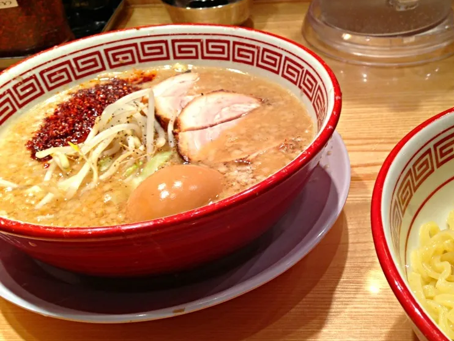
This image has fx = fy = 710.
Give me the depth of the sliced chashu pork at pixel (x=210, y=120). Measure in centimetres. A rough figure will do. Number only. 44
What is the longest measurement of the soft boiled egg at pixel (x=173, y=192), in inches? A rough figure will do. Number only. 2
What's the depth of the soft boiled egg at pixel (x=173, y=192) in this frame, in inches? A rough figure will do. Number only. 14
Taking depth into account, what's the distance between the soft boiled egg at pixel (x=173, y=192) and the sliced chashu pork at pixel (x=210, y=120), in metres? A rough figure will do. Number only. 0.09
